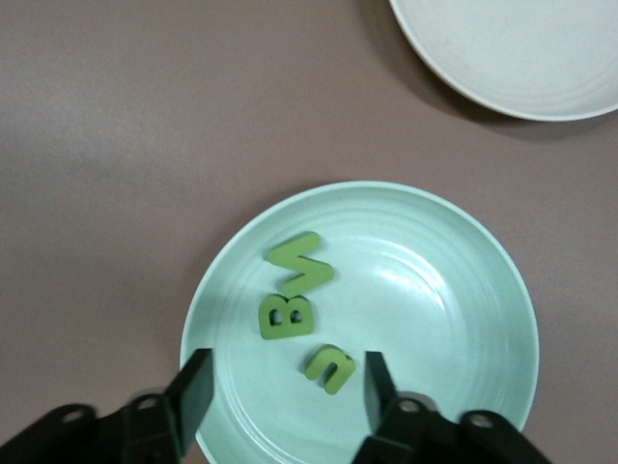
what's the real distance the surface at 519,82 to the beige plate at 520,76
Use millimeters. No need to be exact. 4
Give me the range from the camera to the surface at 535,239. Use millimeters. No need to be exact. 235
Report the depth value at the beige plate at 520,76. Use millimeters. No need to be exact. 225
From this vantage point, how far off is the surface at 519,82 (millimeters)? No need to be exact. 225
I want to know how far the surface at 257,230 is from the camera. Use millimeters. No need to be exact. 199
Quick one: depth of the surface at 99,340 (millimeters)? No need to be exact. 218
